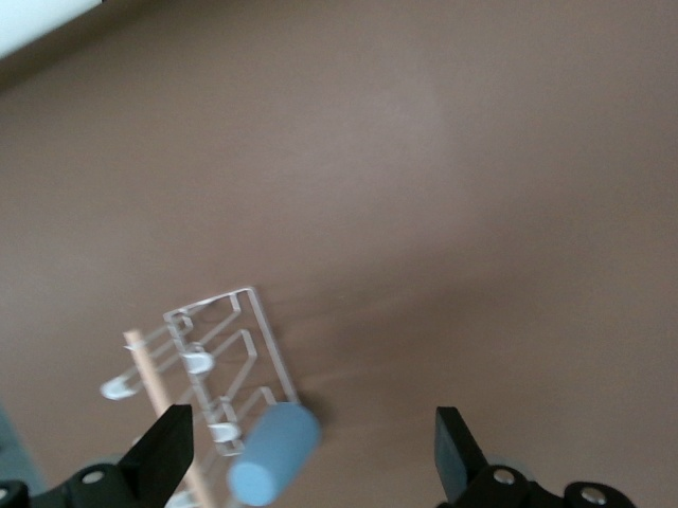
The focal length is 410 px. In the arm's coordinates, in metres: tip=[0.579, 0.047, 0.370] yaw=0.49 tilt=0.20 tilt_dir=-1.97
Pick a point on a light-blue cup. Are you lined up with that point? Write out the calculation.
Light-blue cup: at (275, 454)
Spot straight below the gripper: (379, 242)
Offset right in the image ~ -0.107 m
Offset up in the image ~ -0.217 m
Image right, in the arm's axes = (cos(yaw), sin(yaw)) = (cos(0.49), sin(0.49)) = (0.882, 0.471)
Image up, in the arm's axes = (-sin(yaw), cos(yaw)) = (-0.471, 0.882)
Move = offset right * image right + offset up * image up = -0.107 * (0.882, 0.471) + (-0.217) * (-0.471, 0.882) = (0.008, -0.242) m
Goal = tip + move = (0.579, 0.047) + (0.008, -0.242) = (0.587, -0.195) m
Distance to move = sqrt(0.008**2 + (-0.242)**2) = 0.242 m
Lined up (within 0.02 m)? 0.242 >= 0.02, so no
